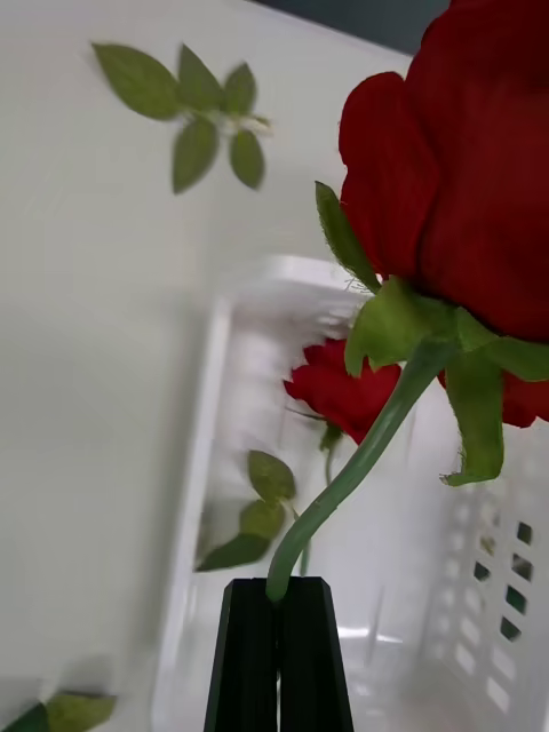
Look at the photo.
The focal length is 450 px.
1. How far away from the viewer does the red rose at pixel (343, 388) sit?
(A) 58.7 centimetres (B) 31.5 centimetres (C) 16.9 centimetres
B
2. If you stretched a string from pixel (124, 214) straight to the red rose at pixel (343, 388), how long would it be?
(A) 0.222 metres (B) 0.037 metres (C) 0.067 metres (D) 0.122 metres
A
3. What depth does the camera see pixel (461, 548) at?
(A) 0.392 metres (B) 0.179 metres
A
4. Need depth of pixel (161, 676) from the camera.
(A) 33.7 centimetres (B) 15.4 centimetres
A
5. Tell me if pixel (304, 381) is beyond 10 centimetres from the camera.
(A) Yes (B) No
A
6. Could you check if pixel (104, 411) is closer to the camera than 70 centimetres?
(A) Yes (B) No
A
